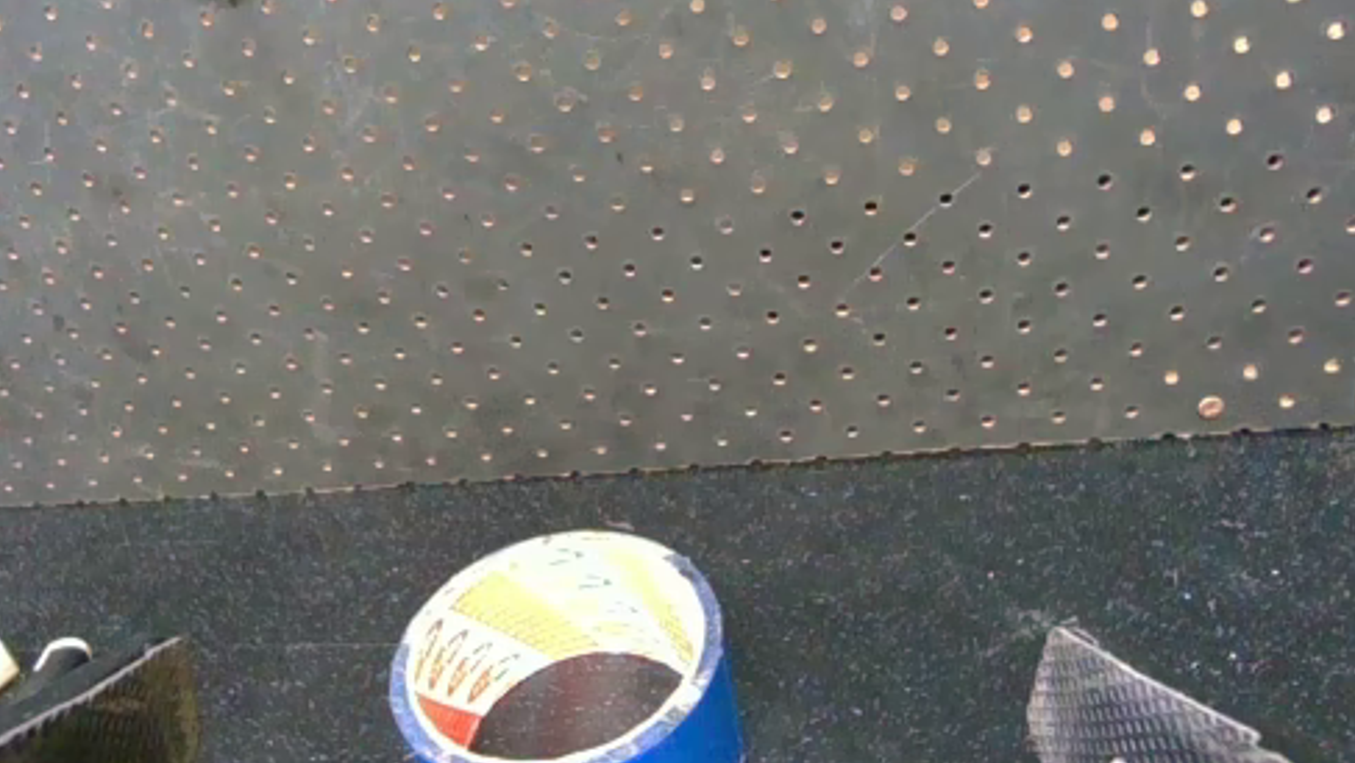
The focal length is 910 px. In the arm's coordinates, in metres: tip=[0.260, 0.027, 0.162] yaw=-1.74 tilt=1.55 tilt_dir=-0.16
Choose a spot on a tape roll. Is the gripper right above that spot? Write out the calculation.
Tape roll: pixel (566, 689)
Spot straight below the gripper: below the image
Gap right in the image: about -0.048 m
Gap up in the image: about 0.135 m
Image right, in the arm's axes = (cos(yaw), sin(yaw)) = (cos(-1.74), sin(-1.74)) = (-0.168, -0.986)
Image up, in the arm's axes = (-sin(yaw), cos(yaw)) = (0.986, -0.168)
Move = gap right * image right + gap up * image up = -0.048 * (-0.168, -0.986) + 0.135 * (0.986, -0.168) = (0.141, 0.025) m
New position = tip + move = (0.260, 0.027) + (0.141, 0.025) = (0.401, 0.052) m
Distance to move = sqrt(0.141^2 + 0.025^2) = 0.143 m
Lined up (within 0.02 m)? 0.143 >= 0.02, so no
